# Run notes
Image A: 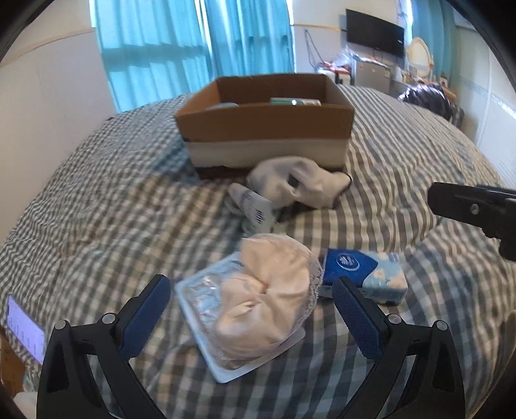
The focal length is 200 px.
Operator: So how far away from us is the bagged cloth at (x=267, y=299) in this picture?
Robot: 11.8 centimeters
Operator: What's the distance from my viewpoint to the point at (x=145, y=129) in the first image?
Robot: 45.0 centimeters
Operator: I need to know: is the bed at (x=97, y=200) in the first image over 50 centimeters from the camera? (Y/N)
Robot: N
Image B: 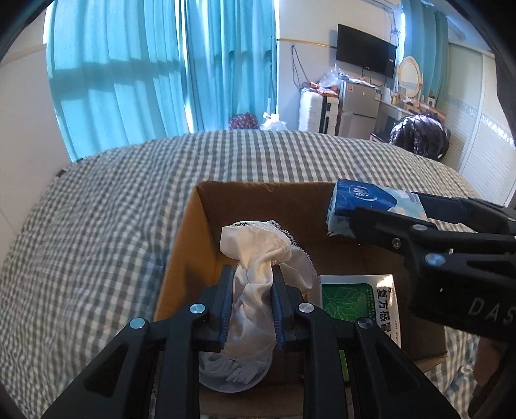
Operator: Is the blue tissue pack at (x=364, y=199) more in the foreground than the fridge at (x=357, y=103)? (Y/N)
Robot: Y
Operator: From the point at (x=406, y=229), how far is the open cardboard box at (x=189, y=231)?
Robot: 15.9 centimeters
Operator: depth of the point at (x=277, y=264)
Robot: 11.9 centimeters
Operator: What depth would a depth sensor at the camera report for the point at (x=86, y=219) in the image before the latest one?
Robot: 23.9 centimeters
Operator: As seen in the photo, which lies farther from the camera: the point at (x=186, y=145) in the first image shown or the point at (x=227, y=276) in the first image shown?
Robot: The point at (x=186, y=145) in the first image shown
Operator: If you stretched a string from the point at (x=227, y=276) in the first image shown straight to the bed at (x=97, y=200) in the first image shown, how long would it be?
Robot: 29.4 centimeters
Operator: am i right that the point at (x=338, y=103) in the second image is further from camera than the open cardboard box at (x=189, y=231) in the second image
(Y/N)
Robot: Y
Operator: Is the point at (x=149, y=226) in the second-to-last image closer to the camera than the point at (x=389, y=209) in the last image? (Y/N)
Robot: N
